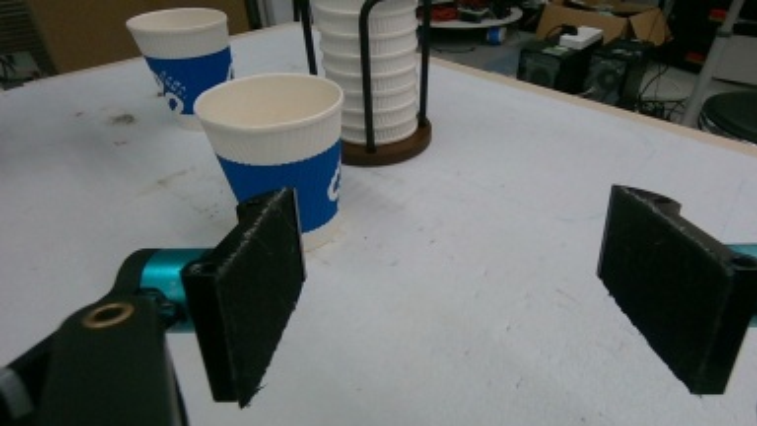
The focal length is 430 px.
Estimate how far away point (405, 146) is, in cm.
36.0
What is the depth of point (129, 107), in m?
0.445
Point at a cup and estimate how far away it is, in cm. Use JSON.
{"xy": [182, 34], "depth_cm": 34.6}
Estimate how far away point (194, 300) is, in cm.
7.1
